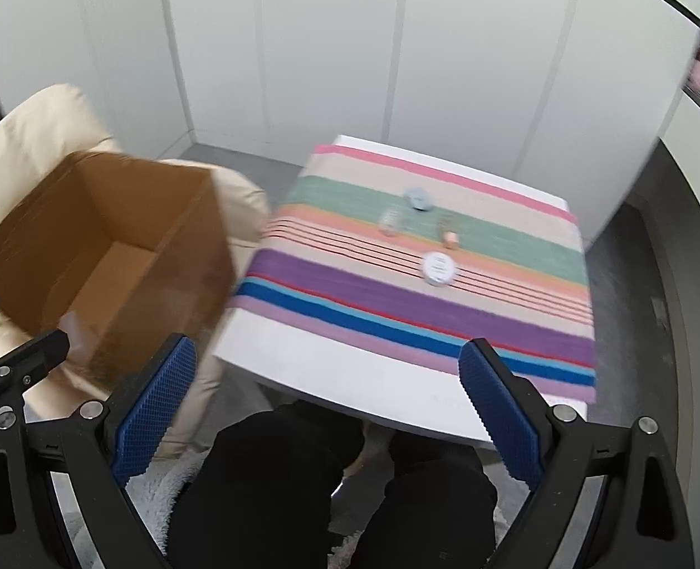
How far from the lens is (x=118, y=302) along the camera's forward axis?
1.557 feet

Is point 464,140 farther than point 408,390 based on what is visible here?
Yes

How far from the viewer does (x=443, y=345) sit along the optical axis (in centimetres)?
45.2

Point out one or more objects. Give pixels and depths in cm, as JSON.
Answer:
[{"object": "round white jar", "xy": [437, 268], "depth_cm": 50.5}, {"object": "striped table", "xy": [379, 366], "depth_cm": 43.3}]

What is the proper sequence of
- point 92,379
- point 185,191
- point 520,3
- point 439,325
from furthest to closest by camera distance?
1. point 520,3
2. point 439,325
3. point 185,191
4. point 92,379

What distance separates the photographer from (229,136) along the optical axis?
129.4 centimetres

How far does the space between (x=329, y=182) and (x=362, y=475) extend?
25.97 inches

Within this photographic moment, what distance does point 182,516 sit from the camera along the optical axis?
0.242 m

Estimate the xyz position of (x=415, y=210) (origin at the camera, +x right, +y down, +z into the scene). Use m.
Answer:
(0.116, -0.128, 0.586)

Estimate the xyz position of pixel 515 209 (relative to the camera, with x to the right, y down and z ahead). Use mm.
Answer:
(331, -140, 615)

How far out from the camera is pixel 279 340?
0.440 m

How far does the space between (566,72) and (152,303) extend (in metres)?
1.073

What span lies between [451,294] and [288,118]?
0.968 m

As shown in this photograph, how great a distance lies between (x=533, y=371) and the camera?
43.4cm

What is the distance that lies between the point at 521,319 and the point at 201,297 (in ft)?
1.506

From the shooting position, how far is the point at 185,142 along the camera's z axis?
1326 mm

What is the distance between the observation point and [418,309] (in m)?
0.481

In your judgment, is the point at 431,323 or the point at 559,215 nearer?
the point at 431,323
